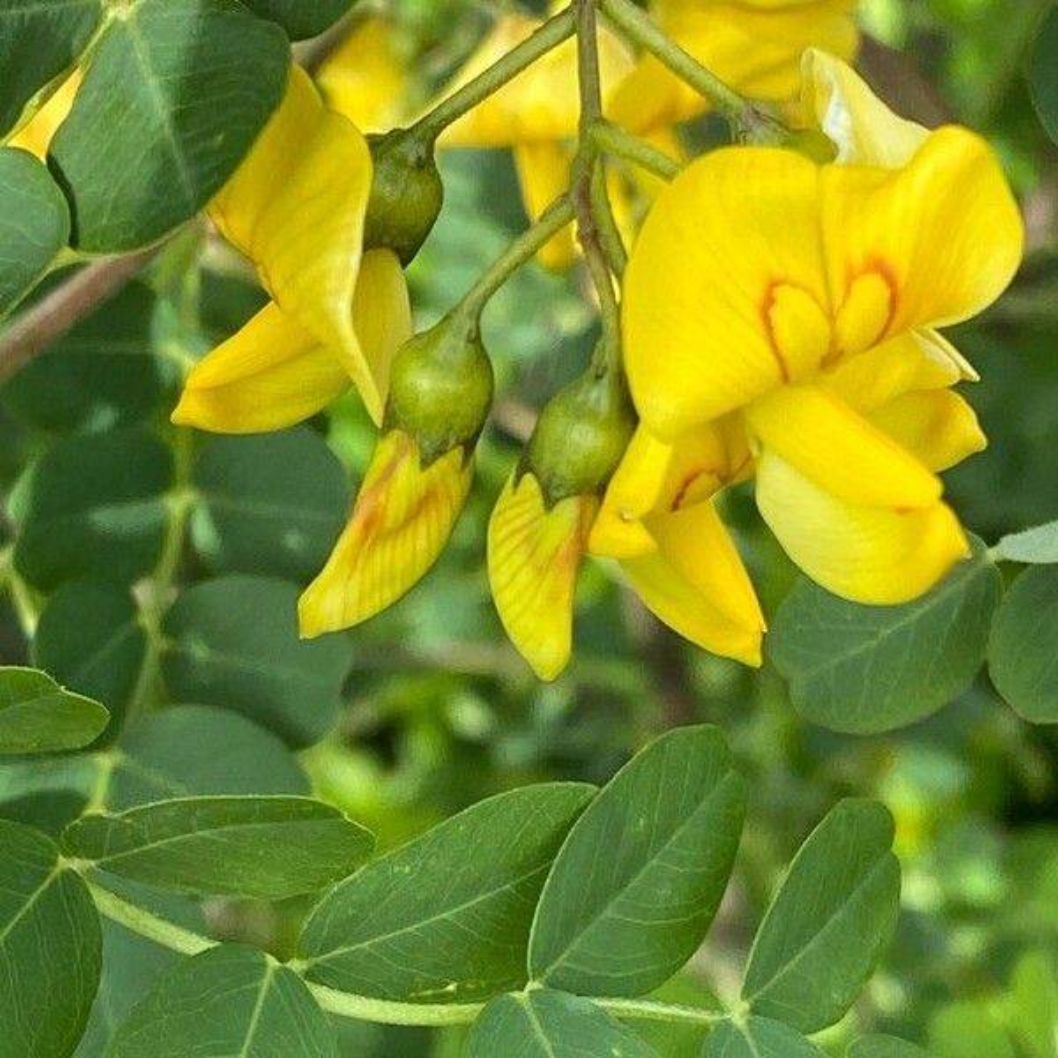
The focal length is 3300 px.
real length of the bright yellow bloom at pixel (826, 320)? I need it in centimetres.
2.4 cm

Longest side of the light green leaf at pixel (224, 843) — how long? I need it in centimetres.
1.4 cm

How long is the yellow banner petal at pixel (305, 219) at its longest point? I need it in centimetres.
1.6 cm

What's the bright yellow bloom at pixel (826, 320)'s width? I need it in centimetres.
1.7 cm

